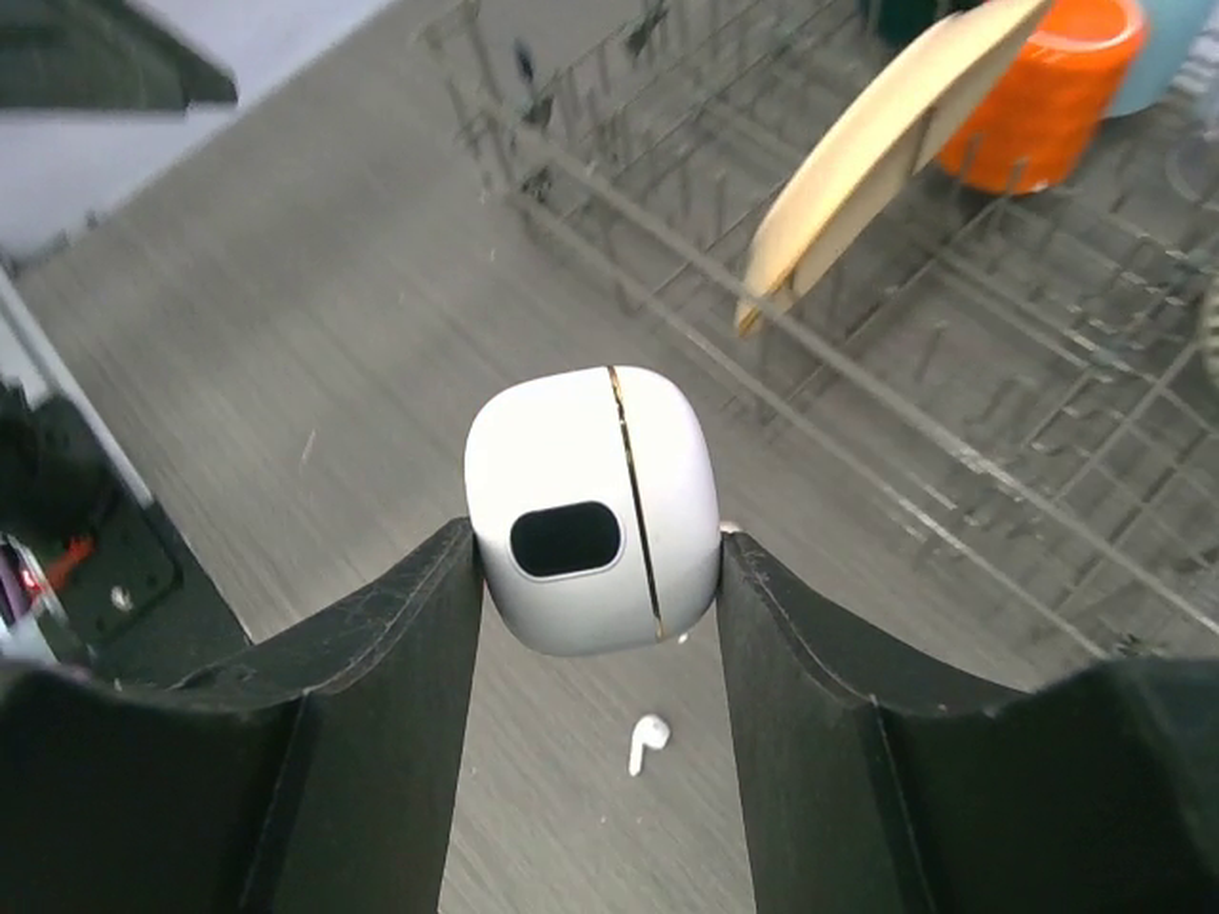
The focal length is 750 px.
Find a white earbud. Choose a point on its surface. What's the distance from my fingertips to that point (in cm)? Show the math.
Where the fingertips would meet: pixel (598, 546), depth: about 14.9 cm
White earbud: pixel (650, 734), depth: about 39.3 cm
Forward = object depth - fingertip depth = 39.3 - 14.9 = 24.4 cm
Right of the fingertips: about 2.3 cm
Down from the fingertips: about 12.9 cm
Total distance = sqrt(forward^2 + right^2 + down^2) = sqrt(24.4^2 + 2.3^2 + 12.9^2) = 27.7 cm
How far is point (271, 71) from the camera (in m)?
0.70
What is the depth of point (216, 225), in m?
0.59
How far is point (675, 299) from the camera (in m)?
0.50
